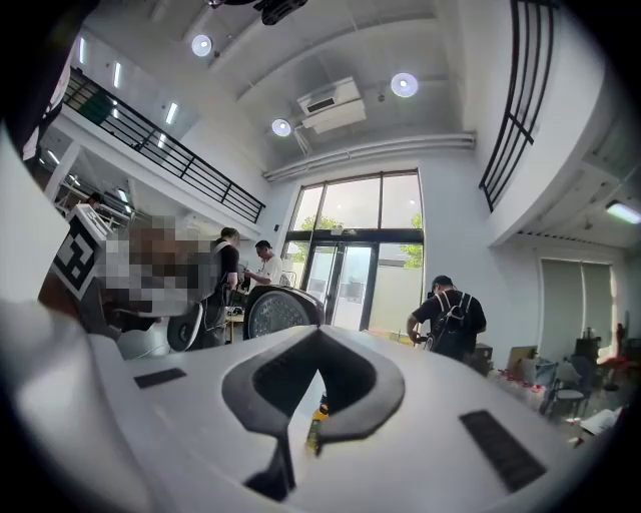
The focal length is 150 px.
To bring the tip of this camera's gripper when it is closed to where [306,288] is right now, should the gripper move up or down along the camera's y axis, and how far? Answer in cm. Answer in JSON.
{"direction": "down", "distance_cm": 78.5}

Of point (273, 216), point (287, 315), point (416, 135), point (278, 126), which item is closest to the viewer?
point (287, 315)

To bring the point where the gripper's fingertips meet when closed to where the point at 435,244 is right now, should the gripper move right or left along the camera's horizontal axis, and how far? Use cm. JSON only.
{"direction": "right", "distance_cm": 203.3}

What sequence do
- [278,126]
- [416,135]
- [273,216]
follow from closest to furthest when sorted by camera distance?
[416,135] < [278,126] < [273,216]

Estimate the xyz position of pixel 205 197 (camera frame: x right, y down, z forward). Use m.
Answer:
(-2.893, -1.395, 3.121)

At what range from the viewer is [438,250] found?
225.1cm

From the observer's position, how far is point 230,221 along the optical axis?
3908 millimetres

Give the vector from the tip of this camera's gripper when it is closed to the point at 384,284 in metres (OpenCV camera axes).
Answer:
(1.246, 0.551, 2.703)

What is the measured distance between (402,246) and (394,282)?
0.74 metres

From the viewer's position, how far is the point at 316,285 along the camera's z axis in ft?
11.39

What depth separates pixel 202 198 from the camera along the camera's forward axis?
3.06m

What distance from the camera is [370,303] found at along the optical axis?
9.159 feet

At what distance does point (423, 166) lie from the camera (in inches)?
110.96

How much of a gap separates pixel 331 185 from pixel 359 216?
1.57 m

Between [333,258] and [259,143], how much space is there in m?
4.85

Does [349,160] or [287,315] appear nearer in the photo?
[287,315]

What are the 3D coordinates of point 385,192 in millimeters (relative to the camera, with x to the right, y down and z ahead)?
(1567, -1484, 3390)

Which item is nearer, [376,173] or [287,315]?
[287,315]

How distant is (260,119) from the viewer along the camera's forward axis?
3.84m

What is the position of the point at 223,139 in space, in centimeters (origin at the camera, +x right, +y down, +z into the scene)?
(-296.7, -347.1, 347.6)

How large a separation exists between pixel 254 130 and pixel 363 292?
6183 millimetres

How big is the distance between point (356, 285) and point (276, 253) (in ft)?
7.68

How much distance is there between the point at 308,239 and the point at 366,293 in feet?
6.58

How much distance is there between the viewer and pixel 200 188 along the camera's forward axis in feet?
10.69

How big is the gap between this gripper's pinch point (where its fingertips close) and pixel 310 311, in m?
0.25

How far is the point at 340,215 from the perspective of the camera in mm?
3823

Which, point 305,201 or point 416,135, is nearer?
point 416,135
